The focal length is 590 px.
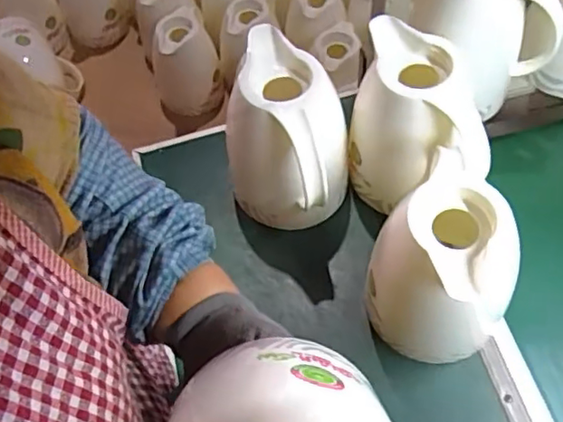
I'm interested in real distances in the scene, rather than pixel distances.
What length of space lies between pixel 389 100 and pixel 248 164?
186mm

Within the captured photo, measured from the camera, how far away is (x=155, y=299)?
42.6 cm

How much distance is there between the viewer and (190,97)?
135.7 cm

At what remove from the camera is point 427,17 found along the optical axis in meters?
0.693

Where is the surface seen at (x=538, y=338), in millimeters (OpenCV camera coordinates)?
(332, 165, 770)

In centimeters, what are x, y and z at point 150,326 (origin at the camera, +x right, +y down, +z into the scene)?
(-9.6, 8.5, 43.8)

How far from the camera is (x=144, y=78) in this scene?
1.418 meters

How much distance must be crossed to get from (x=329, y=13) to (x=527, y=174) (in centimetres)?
61.7

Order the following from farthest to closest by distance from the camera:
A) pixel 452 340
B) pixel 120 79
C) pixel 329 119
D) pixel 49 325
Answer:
pixel 120 79 > pixel 329 119 > pixel 452 340 > pixel 49 325

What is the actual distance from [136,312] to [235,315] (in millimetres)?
70

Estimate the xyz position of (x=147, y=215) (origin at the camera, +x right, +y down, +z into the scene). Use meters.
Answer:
(-0.101, 0.003, 0.444)

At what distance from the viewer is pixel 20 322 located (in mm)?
269

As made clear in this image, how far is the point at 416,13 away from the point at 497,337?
1.240ft

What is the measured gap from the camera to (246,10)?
4.067ft

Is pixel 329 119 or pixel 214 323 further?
pixel 329 119

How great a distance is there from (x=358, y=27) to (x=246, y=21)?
9.34 inches

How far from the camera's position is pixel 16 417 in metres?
0.253

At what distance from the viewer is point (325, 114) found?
642 millimetres

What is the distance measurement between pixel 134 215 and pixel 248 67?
10.07 inches

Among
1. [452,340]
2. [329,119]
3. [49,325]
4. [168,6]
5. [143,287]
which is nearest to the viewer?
[49,325]

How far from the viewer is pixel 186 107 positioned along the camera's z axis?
1347 mm

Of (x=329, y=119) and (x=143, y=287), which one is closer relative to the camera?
(x=143, y=287)

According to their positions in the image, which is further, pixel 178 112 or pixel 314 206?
pixel 178 112
